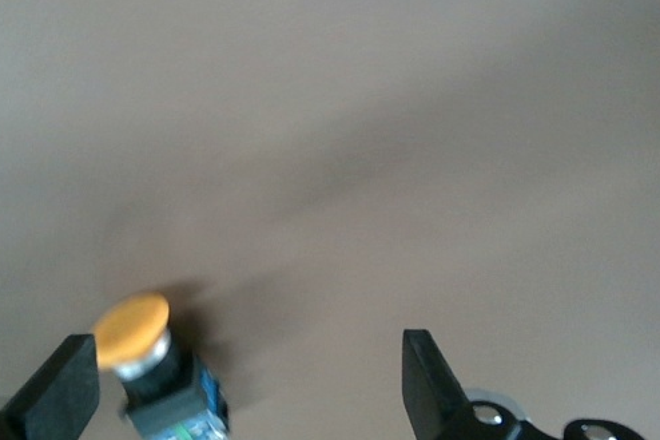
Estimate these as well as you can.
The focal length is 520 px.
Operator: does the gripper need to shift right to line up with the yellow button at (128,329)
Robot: no
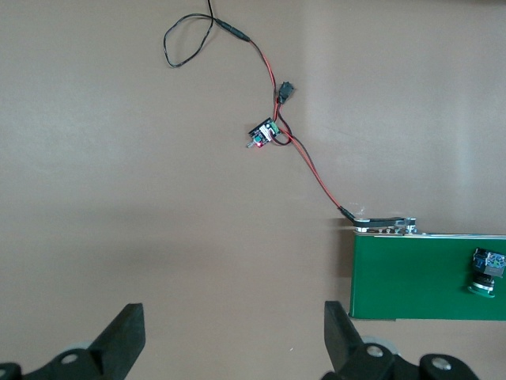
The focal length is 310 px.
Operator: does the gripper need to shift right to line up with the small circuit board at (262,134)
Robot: yes
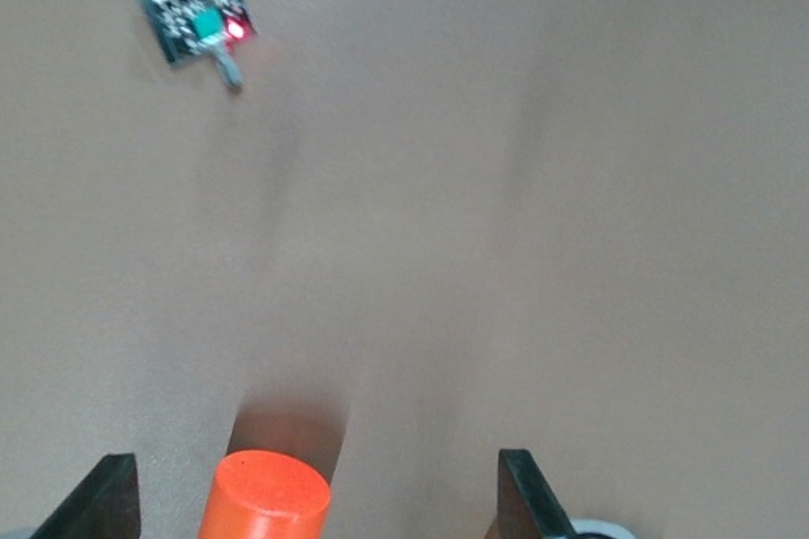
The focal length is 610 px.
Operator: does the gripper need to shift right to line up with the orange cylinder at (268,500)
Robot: no
